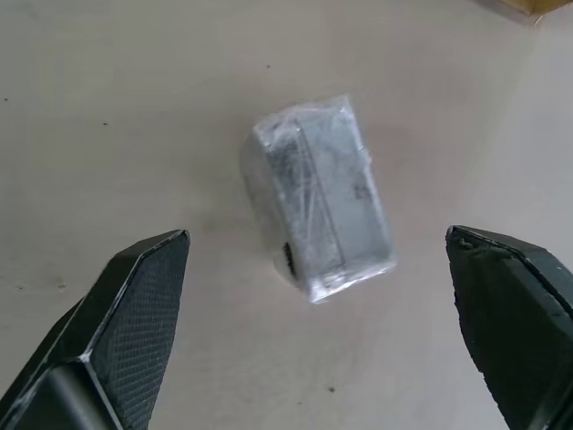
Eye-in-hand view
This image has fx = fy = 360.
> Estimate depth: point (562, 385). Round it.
6 centimetres.
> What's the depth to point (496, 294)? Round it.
8 centimetres.
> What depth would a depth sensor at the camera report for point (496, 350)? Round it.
8 centimetres.
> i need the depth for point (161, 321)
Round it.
8 centimetres.
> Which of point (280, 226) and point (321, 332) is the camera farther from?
Point (321, 332).
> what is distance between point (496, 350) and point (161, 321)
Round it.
7 centimetres.
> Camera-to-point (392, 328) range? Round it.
12 centimetres.
